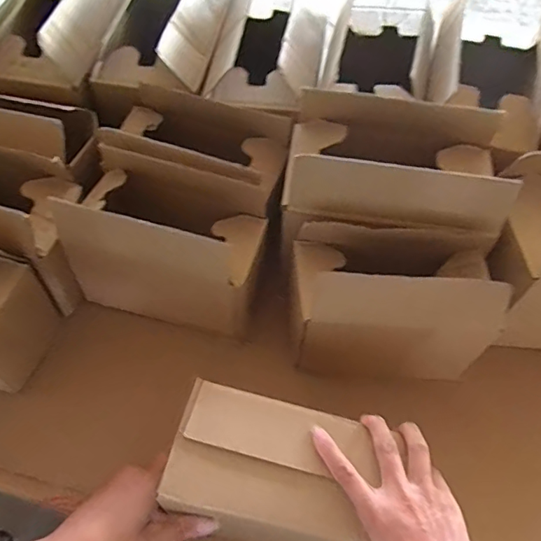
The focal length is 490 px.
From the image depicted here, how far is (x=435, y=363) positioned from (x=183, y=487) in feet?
0.976

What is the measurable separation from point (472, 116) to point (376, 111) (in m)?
0.105

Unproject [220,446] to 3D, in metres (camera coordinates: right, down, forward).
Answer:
(-0.041, 0.147, 0.409)

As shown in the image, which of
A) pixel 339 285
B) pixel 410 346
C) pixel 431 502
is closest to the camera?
pixel 431 502

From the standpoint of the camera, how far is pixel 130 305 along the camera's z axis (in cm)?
62.1

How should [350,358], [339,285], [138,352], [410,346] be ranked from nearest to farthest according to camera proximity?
[339,285], [410,346], [350,358], [138,352]

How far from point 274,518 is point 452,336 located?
247 mm

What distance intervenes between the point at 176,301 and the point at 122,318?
9.2 cm

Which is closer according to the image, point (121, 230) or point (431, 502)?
point (431, 502)

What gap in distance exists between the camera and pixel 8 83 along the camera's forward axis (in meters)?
0.576

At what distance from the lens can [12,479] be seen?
0.514 metres

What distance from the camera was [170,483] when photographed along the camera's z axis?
0.395 metres

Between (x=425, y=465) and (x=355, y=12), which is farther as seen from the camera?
(x=355, y=12)

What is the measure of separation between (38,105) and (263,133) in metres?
0.256

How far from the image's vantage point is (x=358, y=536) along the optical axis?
1.223 ft

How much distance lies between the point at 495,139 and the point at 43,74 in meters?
0.559

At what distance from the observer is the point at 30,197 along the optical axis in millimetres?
528

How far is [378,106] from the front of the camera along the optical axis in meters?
0.528

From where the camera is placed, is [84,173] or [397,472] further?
[84,173]

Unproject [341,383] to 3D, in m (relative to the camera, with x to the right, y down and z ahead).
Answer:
(0.087, 0.137, 0.597)

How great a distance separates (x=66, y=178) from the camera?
54.3cm

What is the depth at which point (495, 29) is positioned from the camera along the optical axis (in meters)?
2.306

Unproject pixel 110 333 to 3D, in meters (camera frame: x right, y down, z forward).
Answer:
(-0.211, 0.083, 0.650)
